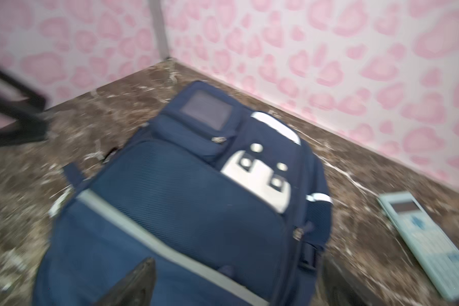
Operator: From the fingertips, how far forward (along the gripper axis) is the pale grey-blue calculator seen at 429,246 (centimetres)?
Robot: 14.4 cm
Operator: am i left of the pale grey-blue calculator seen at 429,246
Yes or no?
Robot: yes
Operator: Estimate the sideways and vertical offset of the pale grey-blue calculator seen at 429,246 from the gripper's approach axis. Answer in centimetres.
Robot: right by 33.9 cm and down by 18.6 cm
